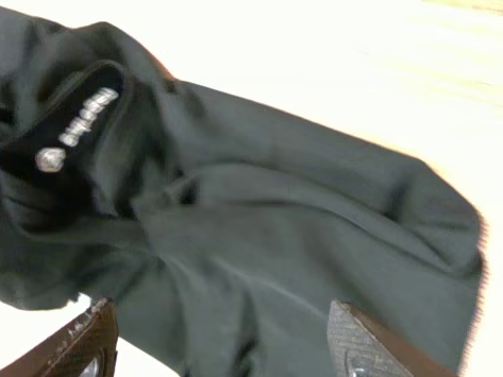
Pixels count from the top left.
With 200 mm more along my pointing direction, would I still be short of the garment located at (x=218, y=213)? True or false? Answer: false
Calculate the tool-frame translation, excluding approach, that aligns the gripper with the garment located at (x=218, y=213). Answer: 8 mm left and 31 mm down
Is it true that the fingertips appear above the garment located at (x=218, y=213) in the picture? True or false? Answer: false
